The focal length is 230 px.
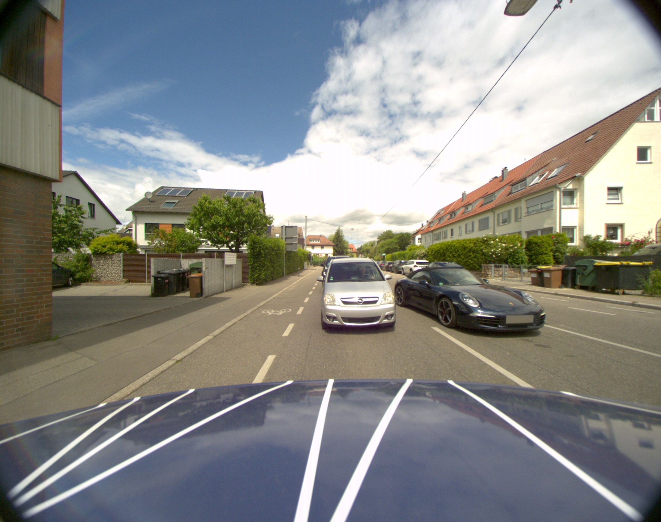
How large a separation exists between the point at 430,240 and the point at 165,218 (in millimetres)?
46206

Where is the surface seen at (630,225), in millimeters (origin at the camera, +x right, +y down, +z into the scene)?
(22459, -2879, 17433)

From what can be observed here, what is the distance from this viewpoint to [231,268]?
12049 mm

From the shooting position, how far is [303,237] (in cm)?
5801

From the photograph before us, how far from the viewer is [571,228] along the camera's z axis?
1819cm

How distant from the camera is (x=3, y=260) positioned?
376 cm

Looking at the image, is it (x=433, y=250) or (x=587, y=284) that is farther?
(x=433, y=250)

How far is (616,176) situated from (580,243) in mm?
5486

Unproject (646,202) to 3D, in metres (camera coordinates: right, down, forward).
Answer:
(23.49, -4.58, 17.31)

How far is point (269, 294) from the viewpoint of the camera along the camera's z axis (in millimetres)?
11490

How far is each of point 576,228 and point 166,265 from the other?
1106 inches

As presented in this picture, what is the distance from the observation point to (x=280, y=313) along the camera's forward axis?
7553 millimetres

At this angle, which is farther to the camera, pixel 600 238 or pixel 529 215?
pixel 529 215

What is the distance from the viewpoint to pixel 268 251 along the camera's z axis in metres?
14.5

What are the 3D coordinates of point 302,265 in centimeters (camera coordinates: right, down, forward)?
(-435, 25, 3390)

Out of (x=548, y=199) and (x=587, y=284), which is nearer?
(x=587, y=284)

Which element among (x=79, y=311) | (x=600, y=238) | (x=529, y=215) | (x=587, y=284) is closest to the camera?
(x=79, y=311)

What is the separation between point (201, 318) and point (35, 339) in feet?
10.1

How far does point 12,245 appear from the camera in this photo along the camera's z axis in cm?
386

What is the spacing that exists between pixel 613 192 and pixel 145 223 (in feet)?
136

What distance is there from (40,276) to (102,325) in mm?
2161

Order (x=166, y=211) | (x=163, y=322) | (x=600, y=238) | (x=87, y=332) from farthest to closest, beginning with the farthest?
1. (x=166, y=211)
2. (x=600, y=238)
3. (x=163, y=322)
4. (x=87, y=332)

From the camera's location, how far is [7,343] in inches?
149
